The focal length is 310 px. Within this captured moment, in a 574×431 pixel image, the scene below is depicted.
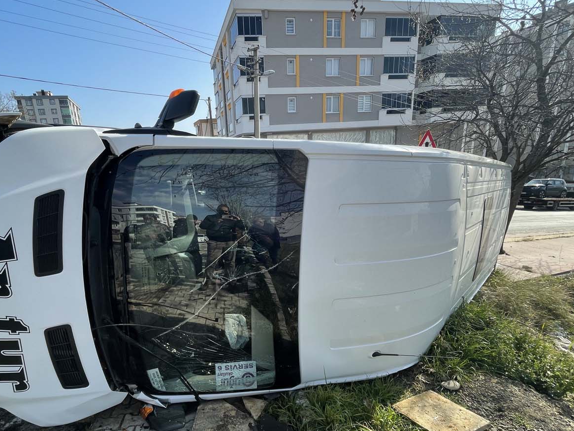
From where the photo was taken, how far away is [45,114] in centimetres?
6975

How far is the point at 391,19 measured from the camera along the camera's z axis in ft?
85.6

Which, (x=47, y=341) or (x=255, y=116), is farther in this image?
(x=255, y=116)

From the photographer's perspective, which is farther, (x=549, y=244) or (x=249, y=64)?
(x=249, y=64)

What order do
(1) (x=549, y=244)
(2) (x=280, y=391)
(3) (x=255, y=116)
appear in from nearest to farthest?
1. (2) (x=280, y=391)
2. (1) (x=549, y=244)
3. (3) (x=255, y=116)

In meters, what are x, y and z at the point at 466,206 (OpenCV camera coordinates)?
(1.49, -0.05, 2.91)

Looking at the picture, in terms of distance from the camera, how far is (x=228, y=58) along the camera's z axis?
86.7 ft

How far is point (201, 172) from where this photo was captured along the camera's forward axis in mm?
1858

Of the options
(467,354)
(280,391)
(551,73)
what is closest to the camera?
(280,391)

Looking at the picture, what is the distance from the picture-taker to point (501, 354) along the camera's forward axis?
3.08 m

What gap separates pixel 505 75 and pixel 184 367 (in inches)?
300

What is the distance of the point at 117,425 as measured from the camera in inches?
73.6

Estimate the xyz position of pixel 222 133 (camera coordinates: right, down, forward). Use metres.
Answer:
(-7.25, -8.53, 33.38)

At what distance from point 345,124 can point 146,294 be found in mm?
25702

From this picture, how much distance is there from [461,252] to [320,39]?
82.6 feet

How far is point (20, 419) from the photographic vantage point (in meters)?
1.84

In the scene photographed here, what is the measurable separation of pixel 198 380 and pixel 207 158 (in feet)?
4.89

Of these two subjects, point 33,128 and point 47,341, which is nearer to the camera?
point 47,341

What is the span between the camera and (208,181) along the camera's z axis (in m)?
1.87

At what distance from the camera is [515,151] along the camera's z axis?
785cm

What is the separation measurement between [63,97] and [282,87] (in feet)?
247

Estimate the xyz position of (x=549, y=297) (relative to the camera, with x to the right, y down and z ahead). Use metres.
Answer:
(3.51, 1.17, 4.69)

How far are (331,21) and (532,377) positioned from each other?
26649 mm
